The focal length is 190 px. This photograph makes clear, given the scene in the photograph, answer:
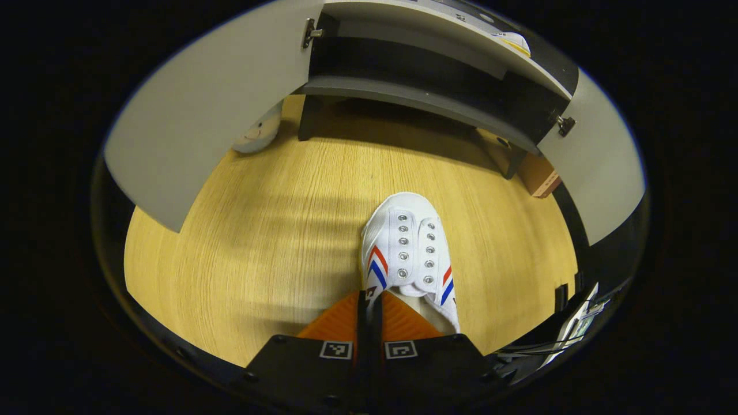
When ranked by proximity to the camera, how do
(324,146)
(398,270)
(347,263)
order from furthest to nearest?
1. (324,146)
2. (347,263)
3. (398,270)

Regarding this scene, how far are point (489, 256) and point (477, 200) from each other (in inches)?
4.24

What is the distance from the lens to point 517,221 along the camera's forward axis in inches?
10.44

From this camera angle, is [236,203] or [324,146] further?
[324,146]

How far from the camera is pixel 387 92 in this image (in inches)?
7.27

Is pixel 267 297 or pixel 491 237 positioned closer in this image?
pixel 267 297

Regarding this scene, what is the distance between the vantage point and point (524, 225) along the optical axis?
265 millimetres

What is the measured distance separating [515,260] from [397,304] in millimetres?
250

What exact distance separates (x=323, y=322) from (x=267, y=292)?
0.368 feet

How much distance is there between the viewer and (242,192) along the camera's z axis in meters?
0.21

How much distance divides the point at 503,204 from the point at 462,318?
238mm

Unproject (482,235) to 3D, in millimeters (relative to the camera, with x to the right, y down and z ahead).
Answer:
(170, 42, 236)

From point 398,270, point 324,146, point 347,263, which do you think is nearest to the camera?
point 398,270

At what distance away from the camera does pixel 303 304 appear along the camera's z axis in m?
0.15

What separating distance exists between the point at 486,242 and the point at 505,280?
0.08 m

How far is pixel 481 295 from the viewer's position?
18.5cm

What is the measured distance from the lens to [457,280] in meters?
0.19

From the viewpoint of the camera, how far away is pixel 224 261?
6.19 inches

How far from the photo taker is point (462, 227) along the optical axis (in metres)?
0.24

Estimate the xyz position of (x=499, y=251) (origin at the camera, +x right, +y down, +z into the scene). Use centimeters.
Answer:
(20.0, 7.1, 22.5)

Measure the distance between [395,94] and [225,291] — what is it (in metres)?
0.33

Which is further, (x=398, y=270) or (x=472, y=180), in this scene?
(x=472, y=180)

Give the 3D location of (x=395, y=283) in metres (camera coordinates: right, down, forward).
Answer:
(0.020, 0.061, 0.124)
